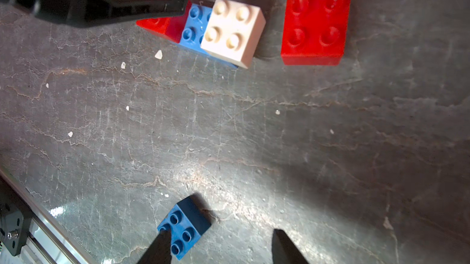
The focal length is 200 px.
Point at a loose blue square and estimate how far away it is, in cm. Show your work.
Position in the image: (184, 226)
Edge pixels: (168, 213), (197, 240)
Size in pixels = √((197 - 168)² + (240 - 213)²) = 40 px
True size ≈ 3.1 cm
Distance from the camera = focal length · true size / size in pixels = 200 · 3.1 / 40 = 15.5 cm
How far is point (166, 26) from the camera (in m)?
0.151
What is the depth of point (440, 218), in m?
0.118
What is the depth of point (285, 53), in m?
0.116
